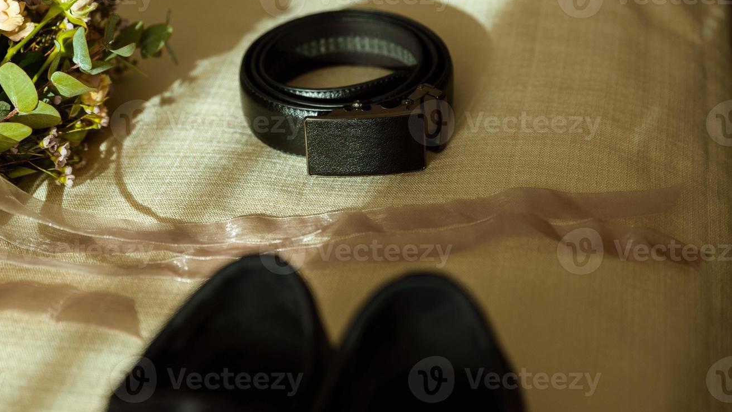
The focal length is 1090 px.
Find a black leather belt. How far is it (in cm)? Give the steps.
Pixel: (351, 109)
Endpoints: (241, 83), (448, 100)
Apparent span = √((448 - 241)² + (100 - 83)²) = 208 px
True span ≈ 11.5 cm
Depth = focal length × true span / apparent span = 1090 × 11.5 / 208 = 60.3 cm
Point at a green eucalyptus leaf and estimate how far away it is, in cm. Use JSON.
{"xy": [2, 135], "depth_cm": 57.2}
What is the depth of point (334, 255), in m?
0.55
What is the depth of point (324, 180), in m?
0.59
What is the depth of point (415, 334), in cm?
50.8
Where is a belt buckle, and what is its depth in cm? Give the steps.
Pixel: (373, 137)
Endpoints: (306, 153), (441, 123)
Apparent span = √((441 - 306)² + (153 - 123)²) = 138 px
True span ≈ 7.3 cm
Depth = focal length × true span / apparent span = 1090 × 7.3 / 138 = 57.7 cm
